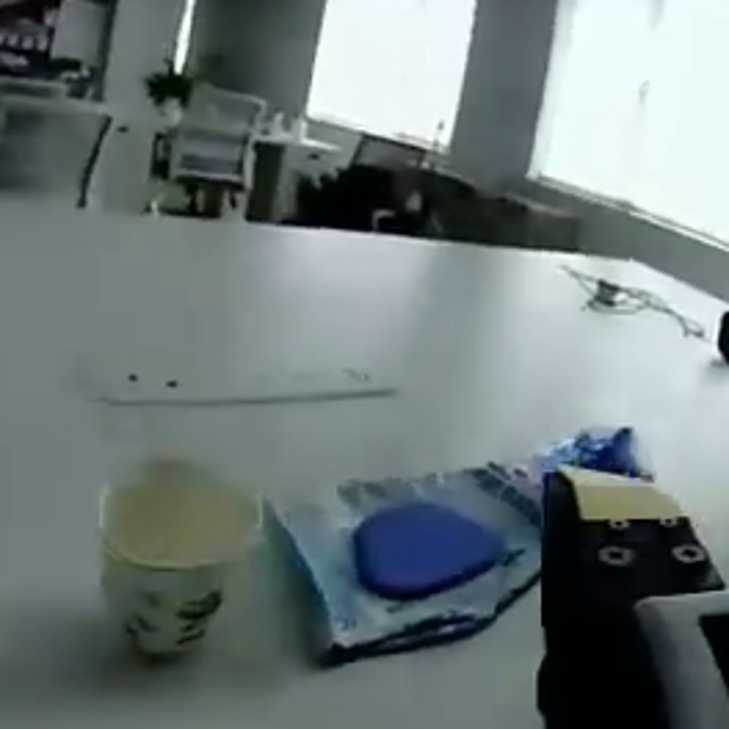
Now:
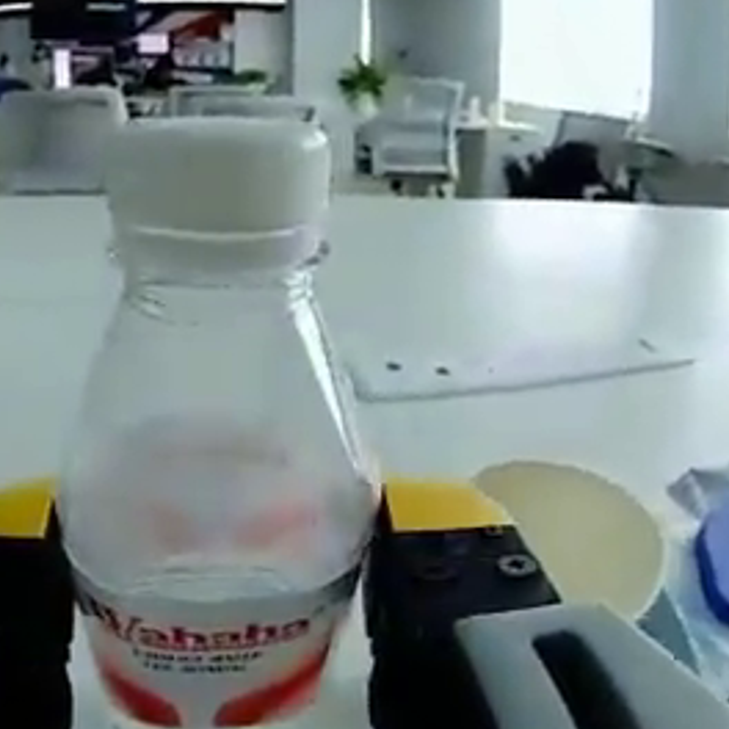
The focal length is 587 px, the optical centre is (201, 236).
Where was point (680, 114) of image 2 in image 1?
[479, 150]
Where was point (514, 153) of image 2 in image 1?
[309, 170]
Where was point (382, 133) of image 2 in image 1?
[183, 140]
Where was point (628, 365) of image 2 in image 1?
[337, 391]
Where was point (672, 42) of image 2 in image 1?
[483, 85]
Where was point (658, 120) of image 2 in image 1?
[457, 153]
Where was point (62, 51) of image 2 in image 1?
out of view
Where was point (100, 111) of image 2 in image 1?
out of view
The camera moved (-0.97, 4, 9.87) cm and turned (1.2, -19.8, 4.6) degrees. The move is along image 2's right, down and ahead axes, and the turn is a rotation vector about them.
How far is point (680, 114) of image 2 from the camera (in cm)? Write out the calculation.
Same point in image 1: (479, 150)
Lens distortion: too large to triangulate
Depth by eye ~ 216.4 cm
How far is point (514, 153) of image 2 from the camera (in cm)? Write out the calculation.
Same point in image 1: (309, 170)
Lens distortion: too large to triangulate
Depth by eye ~ 282.1 cm
